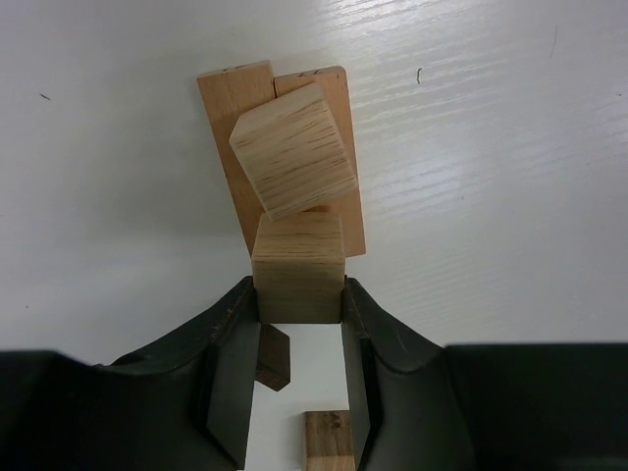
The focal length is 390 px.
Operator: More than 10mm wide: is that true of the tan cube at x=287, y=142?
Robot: yes
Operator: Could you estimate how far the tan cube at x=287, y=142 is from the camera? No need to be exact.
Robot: roughly 109mm
